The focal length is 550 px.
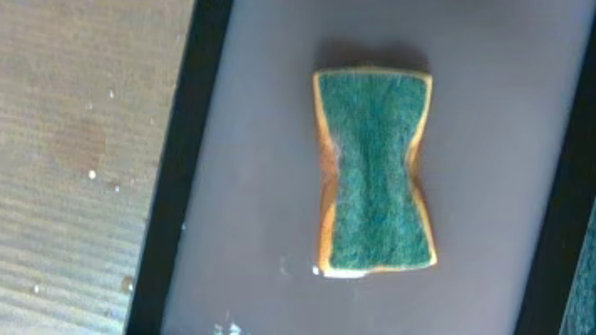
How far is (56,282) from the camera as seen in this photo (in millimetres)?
280

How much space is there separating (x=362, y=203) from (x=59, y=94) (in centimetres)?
15.8

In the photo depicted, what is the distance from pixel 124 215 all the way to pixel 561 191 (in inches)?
8.57

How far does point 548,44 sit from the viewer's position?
10.27 inches

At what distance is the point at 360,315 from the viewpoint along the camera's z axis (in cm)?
26.8

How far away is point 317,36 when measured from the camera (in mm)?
267

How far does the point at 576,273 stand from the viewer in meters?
0.24

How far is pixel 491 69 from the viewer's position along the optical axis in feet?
0.86

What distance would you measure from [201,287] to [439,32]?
0.561ft

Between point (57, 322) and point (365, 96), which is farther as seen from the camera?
point (57, 322)

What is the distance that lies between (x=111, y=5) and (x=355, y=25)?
119 mm

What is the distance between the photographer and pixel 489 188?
0.864 ft

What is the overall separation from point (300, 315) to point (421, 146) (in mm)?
103

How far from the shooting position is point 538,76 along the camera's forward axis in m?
0.26

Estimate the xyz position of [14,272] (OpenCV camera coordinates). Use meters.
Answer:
(-0.141, 0.053, 0.282)

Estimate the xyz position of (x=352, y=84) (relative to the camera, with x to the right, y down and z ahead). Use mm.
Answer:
(25, -37, 244)

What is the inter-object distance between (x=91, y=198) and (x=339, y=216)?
12.5 centimetres

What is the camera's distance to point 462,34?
26.3 centimetres

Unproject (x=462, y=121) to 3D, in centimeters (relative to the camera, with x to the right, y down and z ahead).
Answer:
(8.2, -2.3, 26.4)
